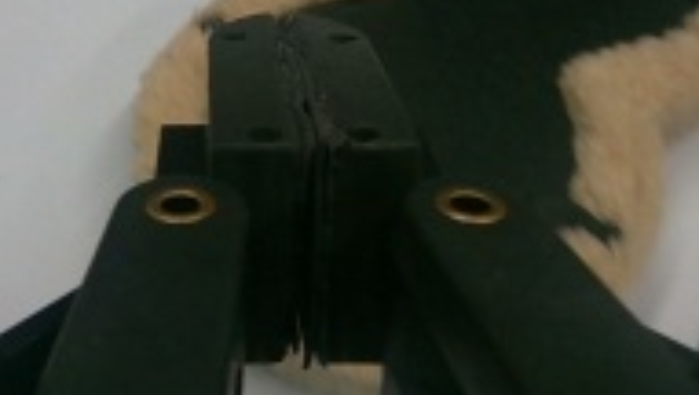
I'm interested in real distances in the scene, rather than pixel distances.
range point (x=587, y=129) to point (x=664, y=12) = 51 millimeters.
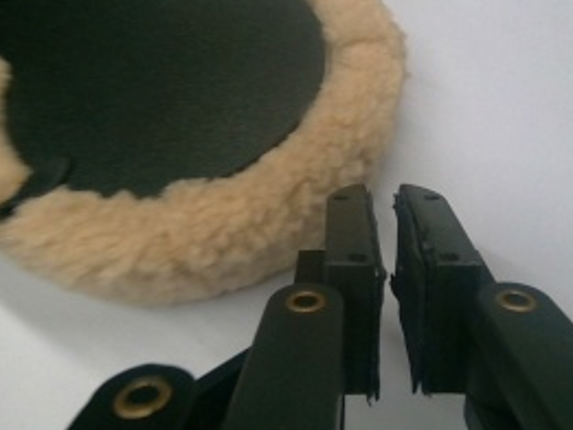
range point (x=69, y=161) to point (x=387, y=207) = 82 millimeters.
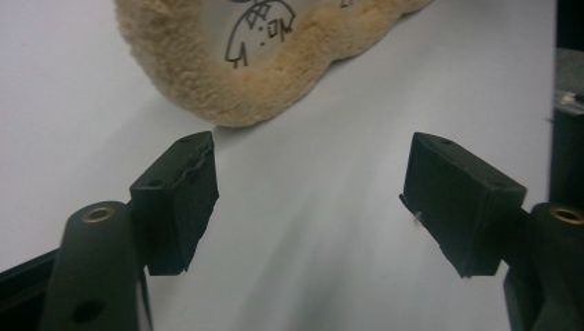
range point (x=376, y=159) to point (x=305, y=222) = 55 millimeters.
